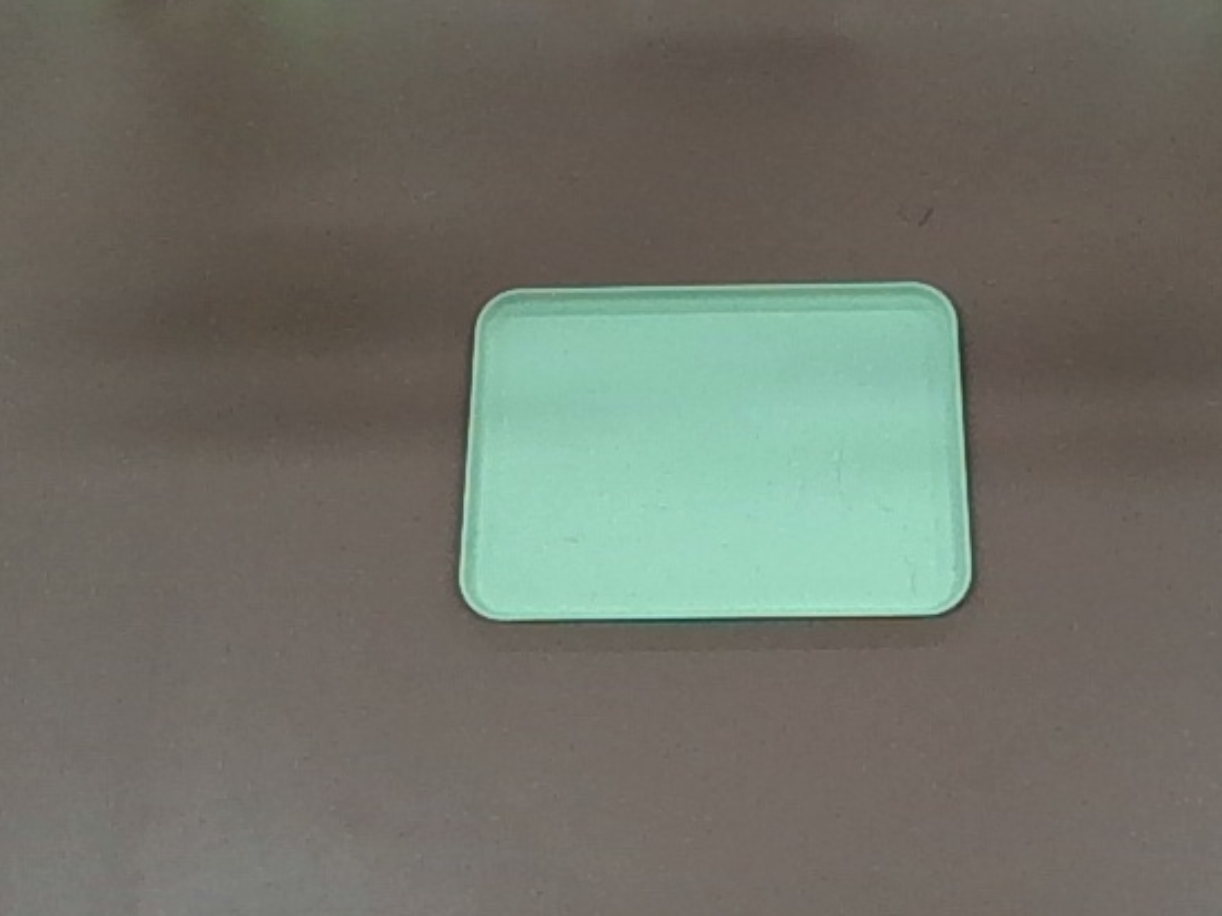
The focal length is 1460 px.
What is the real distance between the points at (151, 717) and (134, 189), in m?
0.447
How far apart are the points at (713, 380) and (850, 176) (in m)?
0.214
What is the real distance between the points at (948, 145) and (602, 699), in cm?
53.7
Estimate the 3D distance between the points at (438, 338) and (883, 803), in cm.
50.2
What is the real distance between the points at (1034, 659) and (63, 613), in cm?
72.7
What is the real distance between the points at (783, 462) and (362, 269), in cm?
38.5
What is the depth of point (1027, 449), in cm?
113.0
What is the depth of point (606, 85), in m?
1.255
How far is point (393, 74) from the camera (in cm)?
126.6
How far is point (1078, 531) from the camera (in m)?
1.106
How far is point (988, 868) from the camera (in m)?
1.023
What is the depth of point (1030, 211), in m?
1.203
